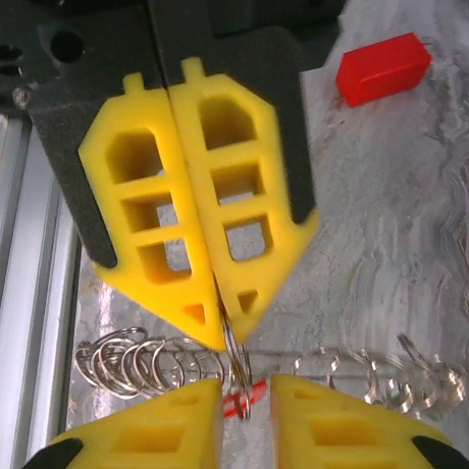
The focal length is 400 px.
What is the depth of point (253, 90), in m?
0.078
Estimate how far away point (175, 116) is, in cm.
7.7
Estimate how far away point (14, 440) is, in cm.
22.7
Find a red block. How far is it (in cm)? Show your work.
Position in the image: (389, 66)
Opposite edges: (375, 44), (391, 94)
Size in pixels = √((391 - 375)² + (94 - 44)²) = 52 px
Real size ≈ 3.9 cm
Depth = focal length × real size / size in pixels = 400 × 3.9 / 52 = 30.0 cm
